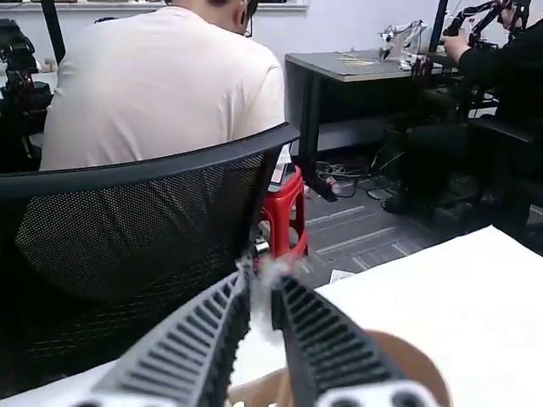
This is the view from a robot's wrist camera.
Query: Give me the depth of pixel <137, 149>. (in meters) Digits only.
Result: 0.60
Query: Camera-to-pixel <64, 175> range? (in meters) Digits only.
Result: 0.42
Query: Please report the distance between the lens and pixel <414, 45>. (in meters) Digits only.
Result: 1.94
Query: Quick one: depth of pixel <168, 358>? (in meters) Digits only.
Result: 0.09
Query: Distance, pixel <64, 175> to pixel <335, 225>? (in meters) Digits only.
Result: 1.53
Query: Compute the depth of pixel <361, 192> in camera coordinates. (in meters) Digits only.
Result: 2.11
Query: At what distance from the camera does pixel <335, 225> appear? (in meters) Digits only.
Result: 1.85
